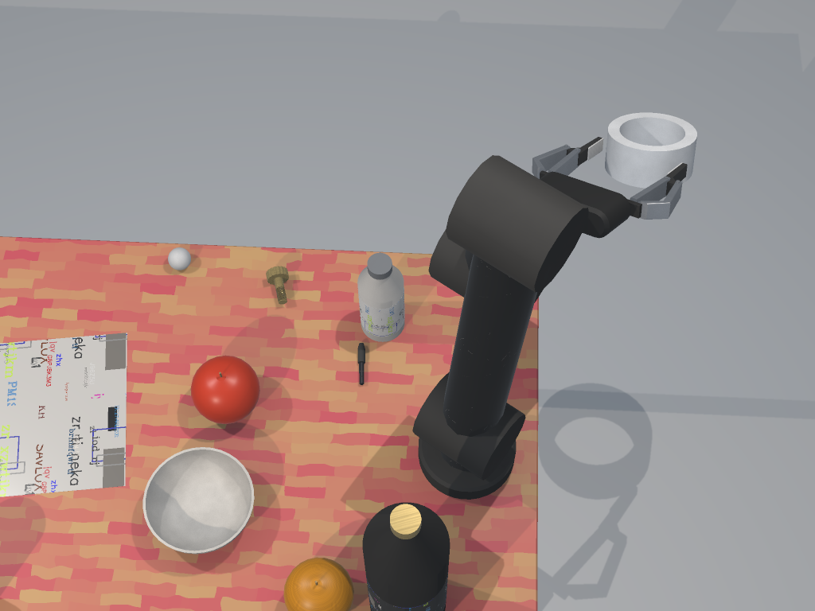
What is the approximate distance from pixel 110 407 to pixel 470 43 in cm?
133.3

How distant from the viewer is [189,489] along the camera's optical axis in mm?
1553

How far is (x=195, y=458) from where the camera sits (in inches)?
61.02

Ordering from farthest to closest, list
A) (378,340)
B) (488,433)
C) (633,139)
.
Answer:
(378,340) → (633,139) → (488,433)

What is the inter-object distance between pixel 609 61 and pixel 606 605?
112.3 centimetres

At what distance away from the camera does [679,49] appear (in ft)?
8.634

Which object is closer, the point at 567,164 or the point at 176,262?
the point at 567,164

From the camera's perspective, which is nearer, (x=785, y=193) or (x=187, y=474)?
(x=187, y=474)

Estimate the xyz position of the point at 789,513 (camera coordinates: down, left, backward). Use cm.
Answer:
(35.2, -64.6, -216.6)

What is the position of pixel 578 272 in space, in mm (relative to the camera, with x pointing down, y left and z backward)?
(-62, -319, -2388)

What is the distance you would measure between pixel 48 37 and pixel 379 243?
0.854m

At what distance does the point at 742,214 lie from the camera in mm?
2445

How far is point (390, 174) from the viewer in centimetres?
249.3

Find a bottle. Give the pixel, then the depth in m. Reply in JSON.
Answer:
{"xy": [407, 559], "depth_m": 1.242}

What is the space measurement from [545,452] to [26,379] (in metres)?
0.950

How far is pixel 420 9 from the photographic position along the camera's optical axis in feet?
8.816

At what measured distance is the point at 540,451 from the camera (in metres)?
2.222

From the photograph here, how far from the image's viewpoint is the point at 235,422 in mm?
1569

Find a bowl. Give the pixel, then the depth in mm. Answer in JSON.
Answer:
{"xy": [198, 500], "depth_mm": 1546}
